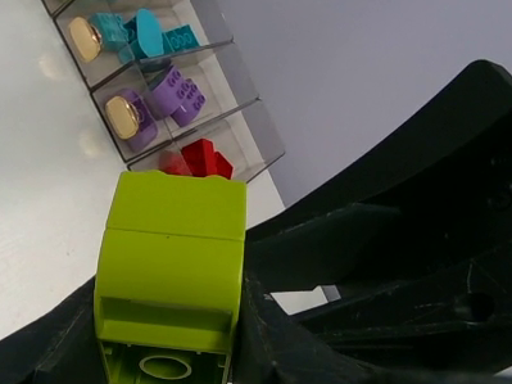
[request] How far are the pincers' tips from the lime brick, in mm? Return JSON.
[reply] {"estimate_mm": 43}
